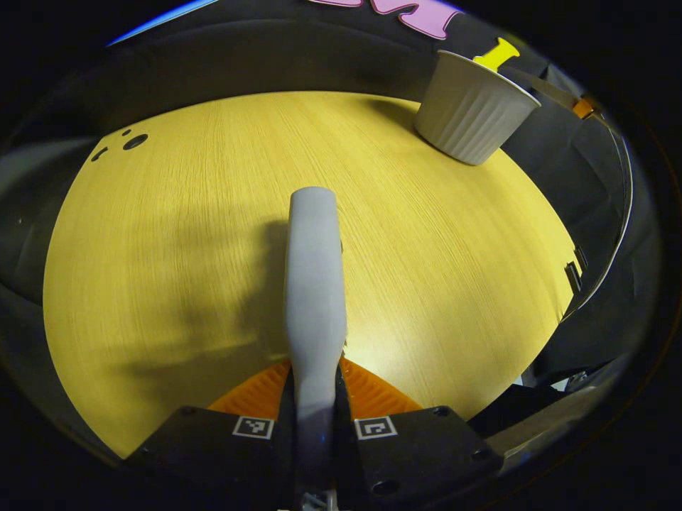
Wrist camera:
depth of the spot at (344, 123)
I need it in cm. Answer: approximately 33.9cm
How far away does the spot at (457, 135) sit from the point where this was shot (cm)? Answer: approximately 31.3cm
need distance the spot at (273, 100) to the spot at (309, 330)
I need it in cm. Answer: approximately 48.2cm
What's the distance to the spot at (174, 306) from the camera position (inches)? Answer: approximately 6.3in
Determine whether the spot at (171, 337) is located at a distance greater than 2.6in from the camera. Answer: yes
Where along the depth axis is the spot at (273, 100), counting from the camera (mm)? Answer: approximately 344mm
